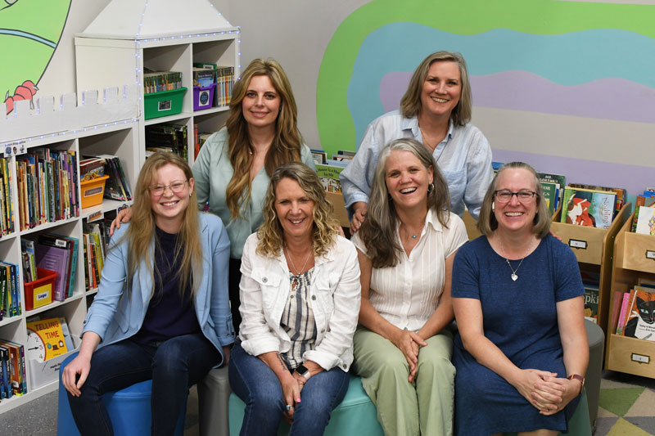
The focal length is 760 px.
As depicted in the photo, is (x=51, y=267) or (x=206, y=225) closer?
(x=206, y=225)

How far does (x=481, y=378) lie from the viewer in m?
2.40

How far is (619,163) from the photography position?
3.63 meters

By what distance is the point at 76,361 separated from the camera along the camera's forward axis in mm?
2469

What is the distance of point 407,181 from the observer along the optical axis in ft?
8.38

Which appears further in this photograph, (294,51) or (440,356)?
(294,51)

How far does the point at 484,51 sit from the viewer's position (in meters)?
3.88

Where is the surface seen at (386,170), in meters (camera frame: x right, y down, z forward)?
(0.20, -0.16, 2.61)

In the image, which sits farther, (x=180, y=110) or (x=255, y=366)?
(x=180, y=110)

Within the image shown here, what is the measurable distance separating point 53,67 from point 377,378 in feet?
7.45

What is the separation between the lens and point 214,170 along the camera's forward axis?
2.86 metres

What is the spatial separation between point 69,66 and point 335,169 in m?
1.45

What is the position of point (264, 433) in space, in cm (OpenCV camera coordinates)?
(-19, 65, 231)

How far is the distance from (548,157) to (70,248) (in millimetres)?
2334

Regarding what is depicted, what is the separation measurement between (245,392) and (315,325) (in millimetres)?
316

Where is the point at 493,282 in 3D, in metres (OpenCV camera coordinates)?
(0.54, 0.21, 2.48)

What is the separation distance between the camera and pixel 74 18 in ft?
12.2

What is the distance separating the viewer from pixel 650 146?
11.6ft

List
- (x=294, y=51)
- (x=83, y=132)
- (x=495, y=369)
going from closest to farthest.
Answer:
(x=495, y=369), (x=83, y=132), (x=294, y=51)

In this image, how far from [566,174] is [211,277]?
1.98 metres

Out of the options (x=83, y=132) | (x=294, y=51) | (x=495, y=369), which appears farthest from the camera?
(x=294, y=51)

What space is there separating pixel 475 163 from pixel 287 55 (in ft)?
6.53

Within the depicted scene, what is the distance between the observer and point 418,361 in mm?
2482
